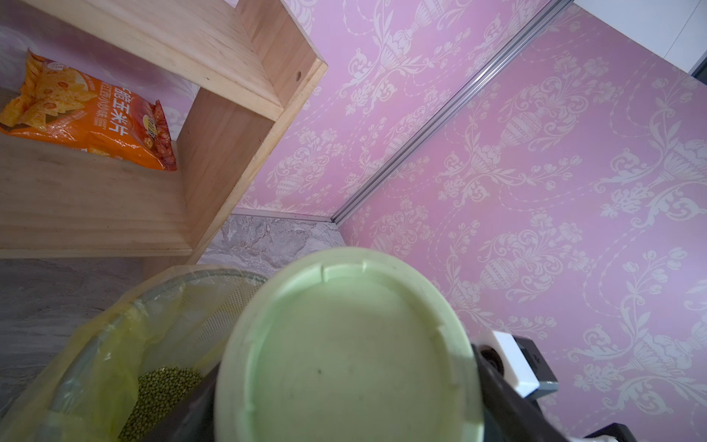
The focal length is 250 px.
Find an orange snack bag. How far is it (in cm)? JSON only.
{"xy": [70, 109], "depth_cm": 27.1}
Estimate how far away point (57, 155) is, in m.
0.275
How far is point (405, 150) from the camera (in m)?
0.893
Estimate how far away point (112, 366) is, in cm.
19.5
